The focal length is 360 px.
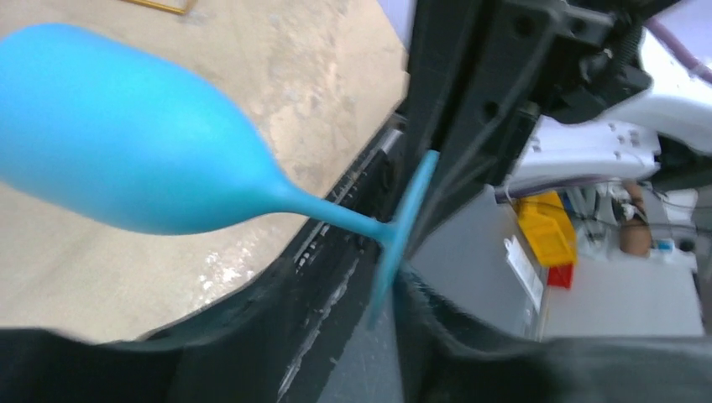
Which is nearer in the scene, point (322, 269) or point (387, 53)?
point (322, 269)

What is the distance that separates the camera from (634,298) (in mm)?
2350

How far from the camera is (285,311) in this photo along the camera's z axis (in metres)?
0.125

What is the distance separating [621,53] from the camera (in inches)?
8.86

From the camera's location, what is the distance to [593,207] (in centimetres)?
122.4

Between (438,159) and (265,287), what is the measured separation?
0.092 m

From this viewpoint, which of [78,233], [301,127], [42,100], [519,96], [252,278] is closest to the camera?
[42,100]

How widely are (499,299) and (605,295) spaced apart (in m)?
2.272

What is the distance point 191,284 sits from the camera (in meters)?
0.328

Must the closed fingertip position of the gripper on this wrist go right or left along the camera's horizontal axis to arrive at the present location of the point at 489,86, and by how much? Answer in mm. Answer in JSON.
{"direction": "right", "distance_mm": 60}

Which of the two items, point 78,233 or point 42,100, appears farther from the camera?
point 78,233

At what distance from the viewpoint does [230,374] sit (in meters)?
0.072

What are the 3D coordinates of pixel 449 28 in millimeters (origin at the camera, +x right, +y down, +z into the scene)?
(36, -71, 145)

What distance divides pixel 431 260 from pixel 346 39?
1.213 ft

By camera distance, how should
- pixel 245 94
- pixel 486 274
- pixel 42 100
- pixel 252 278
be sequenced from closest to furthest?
pixel 42 100
pixel 252 278
pixel 245 94
pixel 486 274

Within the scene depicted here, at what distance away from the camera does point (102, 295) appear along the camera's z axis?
0.280 m

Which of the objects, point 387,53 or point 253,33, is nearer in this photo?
point 253,33

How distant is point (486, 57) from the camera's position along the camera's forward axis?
143mm

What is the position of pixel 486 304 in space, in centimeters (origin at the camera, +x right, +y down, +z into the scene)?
(23.7, 18.8, 68.2)

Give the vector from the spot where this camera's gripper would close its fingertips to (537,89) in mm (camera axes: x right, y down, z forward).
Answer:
(93, -81, 24)

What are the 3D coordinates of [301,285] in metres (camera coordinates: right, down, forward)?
(-0.067, 0.090, 0.408)

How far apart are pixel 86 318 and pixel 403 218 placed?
27.4 centimetres

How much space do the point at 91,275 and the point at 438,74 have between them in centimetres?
29.4

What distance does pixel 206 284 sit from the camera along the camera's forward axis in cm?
33.8

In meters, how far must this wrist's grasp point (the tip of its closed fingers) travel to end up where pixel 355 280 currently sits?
0.318

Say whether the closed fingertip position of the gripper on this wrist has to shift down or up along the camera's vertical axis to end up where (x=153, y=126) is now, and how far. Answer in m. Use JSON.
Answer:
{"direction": "up", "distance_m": 0.049}

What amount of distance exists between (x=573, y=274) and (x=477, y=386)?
3.115 metres
